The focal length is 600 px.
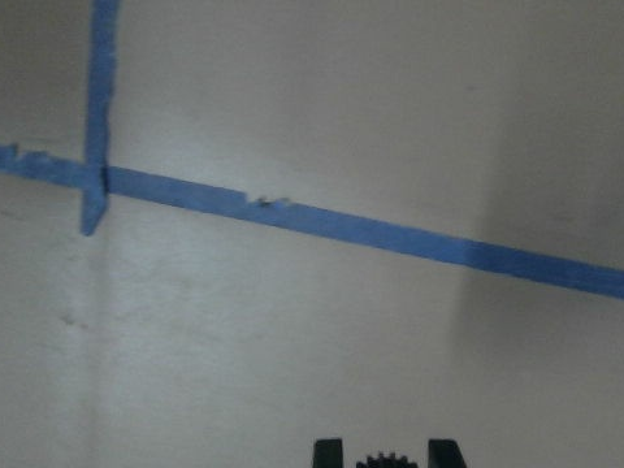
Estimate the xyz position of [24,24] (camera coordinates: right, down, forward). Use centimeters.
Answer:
(-9.7, -7.1, 21.2)

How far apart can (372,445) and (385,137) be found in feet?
0.384

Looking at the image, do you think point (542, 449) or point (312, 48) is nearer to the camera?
point (312, 48)

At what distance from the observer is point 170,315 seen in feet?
0.752

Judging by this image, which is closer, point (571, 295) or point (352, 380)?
point (571, 295)

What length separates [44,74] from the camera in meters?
0.215

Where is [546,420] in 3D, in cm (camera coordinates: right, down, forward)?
(8.6, 6.9, 21.6)

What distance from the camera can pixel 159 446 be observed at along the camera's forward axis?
244mm

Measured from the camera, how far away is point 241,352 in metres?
0.229

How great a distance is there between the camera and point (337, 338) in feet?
0.727

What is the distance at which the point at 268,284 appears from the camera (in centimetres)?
22.0

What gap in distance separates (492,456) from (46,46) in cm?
21.7

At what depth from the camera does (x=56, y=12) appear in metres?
0.209

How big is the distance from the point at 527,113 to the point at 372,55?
5.3 centimetres

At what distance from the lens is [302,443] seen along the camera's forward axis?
234mm

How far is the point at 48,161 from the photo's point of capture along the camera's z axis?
0.222 m

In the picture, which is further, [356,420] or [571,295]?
[356,420]

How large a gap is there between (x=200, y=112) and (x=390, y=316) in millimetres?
97

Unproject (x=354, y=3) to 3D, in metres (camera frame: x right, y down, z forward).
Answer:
(0.013, -0.073, 0.194)

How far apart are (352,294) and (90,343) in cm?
10.5

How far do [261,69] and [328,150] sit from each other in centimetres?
3.4
